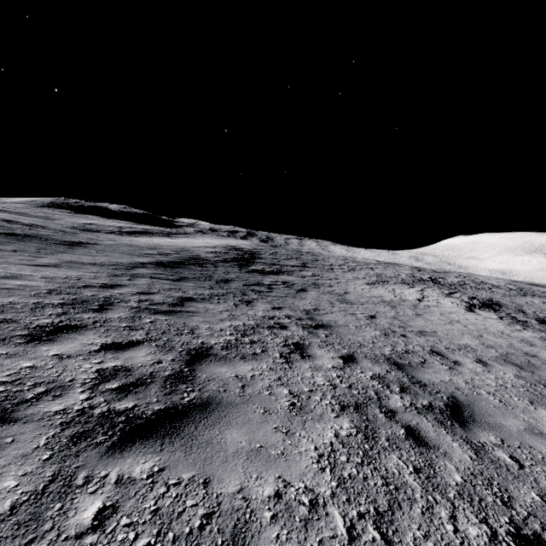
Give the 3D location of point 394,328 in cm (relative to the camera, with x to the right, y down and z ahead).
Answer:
(422, 191, 947)

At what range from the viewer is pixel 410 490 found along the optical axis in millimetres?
2355

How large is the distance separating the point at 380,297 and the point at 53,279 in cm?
1546

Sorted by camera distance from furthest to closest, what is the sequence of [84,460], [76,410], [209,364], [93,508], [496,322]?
1. [496,322]
2. [209,364]
3. [76,410]
4. [84,460]
5. [93,508]

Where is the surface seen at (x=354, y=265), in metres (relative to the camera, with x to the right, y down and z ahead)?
(9.32, -0.83, 31.22)

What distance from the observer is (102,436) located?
226 cm

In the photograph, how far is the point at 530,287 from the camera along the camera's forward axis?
115 ft

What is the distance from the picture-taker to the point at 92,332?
436 centimetres

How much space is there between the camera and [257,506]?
1.91 m

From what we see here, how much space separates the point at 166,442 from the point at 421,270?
4381 centimetres

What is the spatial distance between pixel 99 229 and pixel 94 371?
37.0 meters

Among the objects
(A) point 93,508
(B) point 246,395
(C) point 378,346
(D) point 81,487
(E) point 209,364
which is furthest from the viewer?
(C) point 378,346

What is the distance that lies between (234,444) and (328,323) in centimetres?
644

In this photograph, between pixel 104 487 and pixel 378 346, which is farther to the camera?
pixel 378 346

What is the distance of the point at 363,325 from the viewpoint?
9.15 meters

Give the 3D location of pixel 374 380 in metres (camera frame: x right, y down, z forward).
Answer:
(1.72, 1.83, 4.63)

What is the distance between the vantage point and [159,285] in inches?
374

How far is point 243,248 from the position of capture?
29.8 meters

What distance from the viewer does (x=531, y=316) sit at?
17.5 meters

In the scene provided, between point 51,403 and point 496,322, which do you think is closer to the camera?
point 51,403

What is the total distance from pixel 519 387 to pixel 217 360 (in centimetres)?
618

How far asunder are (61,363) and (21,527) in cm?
210

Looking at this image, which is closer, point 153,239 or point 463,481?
point 463,481
